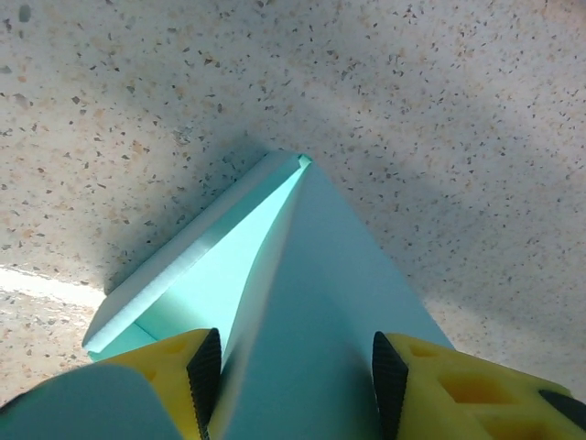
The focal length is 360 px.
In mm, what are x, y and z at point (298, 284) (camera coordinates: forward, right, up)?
(104, 1, -19)

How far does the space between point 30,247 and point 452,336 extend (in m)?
0.266

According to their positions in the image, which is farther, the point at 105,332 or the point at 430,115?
the point at 430,115

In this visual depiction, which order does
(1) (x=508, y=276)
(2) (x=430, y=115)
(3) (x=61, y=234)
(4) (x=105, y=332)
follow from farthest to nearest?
(1) (x=508, y=276), (2) (x=430, y=115), (3) (x=61, y=234), (4) (x=105, y=332)

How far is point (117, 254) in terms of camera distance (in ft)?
0.509

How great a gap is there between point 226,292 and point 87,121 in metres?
0.096

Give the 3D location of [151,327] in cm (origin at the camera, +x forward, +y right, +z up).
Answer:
(16.7, -6.7, -5.1)

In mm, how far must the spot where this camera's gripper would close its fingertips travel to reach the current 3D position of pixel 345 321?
21

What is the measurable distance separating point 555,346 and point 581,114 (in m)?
0.212

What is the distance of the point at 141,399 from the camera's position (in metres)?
0.060

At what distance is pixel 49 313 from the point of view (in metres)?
0.152

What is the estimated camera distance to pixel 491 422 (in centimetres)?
5.6

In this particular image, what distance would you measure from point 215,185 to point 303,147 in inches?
1.80

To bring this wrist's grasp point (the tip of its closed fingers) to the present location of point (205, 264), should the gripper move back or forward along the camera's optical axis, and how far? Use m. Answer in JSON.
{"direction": "forward", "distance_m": 0.074}

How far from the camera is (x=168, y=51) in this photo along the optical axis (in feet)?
0.454

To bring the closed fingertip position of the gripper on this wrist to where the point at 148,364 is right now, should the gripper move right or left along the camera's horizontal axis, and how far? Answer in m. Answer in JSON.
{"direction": "left", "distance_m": 0.030}

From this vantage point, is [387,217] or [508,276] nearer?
[387,217]

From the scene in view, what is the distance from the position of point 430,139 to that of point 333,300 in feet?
0.427

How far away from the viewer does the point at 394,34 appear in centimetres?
17.2

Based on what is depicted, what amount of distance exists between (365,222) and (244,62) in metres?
0.104

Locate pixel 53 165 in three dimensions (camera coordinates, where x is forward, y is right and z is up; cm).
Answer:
(13.6, -9.2, 2.1)

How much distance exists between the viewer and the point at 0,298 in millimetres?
143

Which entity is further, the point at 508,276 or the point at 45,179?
the point at 508,276

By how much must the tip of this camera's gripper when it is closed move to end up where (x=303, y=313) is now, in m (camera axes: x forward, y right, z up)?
(0.004, 0.002, 0.009)

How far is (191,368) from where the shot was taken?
0.070 m

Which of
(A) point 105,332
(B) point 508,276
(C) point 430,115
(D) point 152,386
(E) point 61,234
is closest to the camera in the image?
(D) point 152,386

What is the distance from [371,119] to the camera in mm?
182
